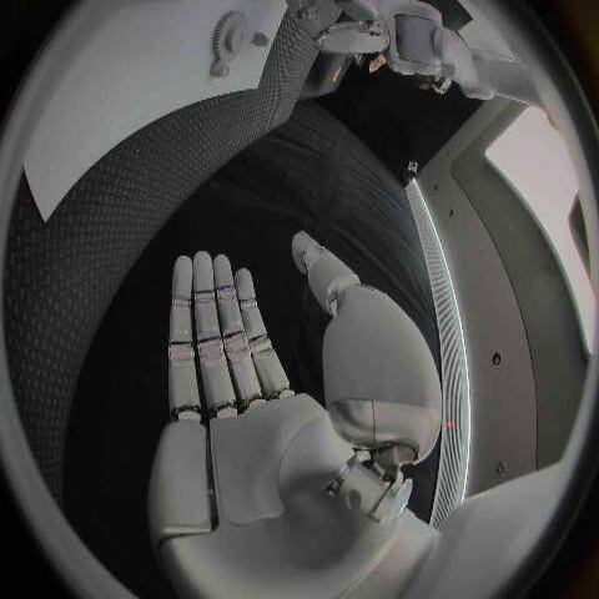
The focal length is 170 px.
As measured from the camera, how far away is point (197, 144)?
0.198 m

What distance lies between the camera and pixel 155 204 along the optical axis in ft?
0.577

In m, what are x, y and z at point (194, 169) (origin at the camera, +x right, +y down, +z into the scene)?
(-0.173, -0.180, 0.226)

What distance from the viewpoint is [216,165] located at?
0.291 metres

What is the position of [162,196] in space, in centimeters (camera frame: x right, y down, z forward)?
(-19.3, -12.1, 18.4)

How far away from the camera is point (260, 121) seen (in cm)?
36.1

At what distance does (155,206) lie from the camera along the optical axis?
0.178 meters

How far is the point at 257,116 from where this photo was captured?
1.077 feet

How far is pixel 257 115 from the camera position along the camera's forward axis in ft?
1.064

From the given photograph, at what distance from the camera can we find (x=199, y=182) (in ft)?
0.869

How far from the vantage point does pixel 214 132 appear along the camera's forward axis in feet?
0.721
